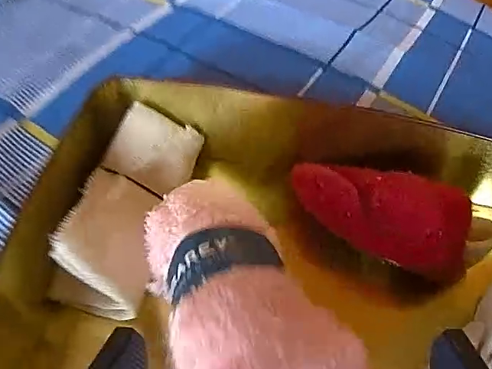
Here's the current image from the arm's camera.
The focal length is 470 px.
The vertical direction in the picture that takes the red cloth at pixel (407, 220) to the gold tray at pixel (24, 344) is down.
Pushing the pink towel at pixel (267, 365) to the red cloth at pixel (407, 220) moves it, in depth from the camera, farther
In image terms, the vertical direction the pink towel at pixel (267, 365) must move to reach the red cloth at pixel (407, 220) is up.
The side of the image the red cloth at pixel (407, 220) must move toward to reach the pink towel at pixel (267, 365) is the left.
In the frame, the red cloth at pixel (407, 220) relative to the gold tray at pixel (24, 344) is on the right.
